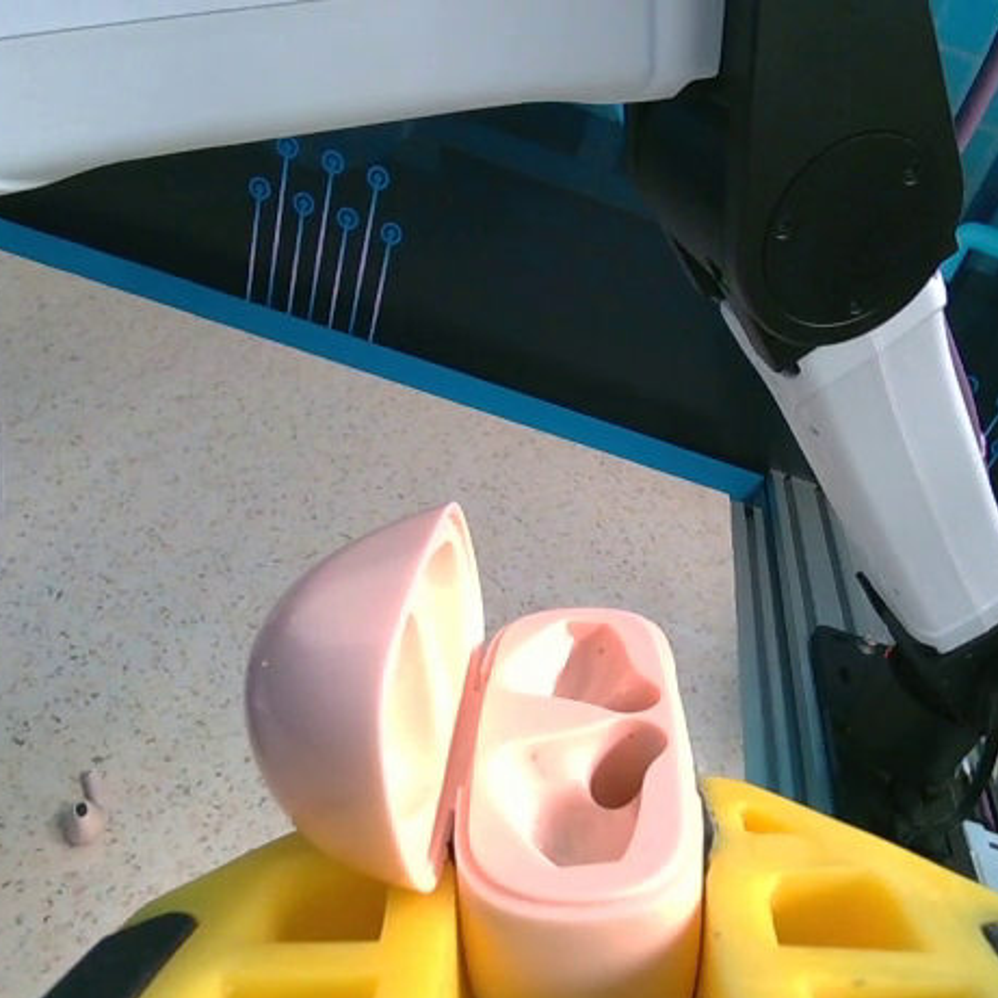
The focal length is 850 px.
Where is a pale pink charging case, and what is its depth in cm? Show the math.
Location: (533, 745)
Edges: (320, 564), (696, 956)
Size in the image = sqrt((696 - 320)^2 + (956 - 564)^2) = 543 px
True size ≈ 4.5 cm
Distance from the camera = focal length * true size / size in the image = 850 * 4.5 / 543 = 7.0 cm
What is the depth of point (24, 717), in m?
0.349
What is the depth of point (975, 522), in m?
0.334
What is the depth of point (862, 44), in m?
0.185
